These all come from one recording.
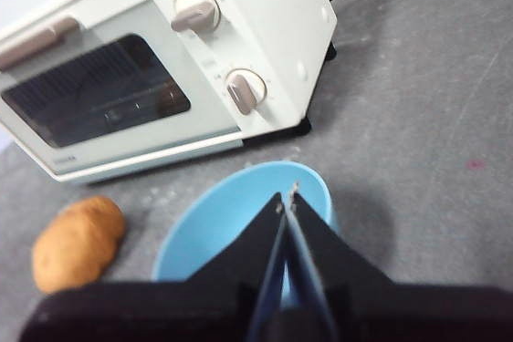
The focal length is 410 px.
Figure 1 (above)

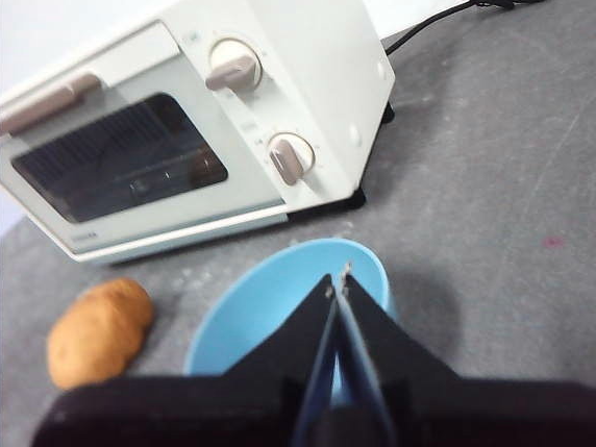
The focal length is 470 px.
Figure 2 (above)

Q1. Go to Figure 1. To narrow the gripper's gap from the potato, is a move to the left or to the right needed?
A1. left

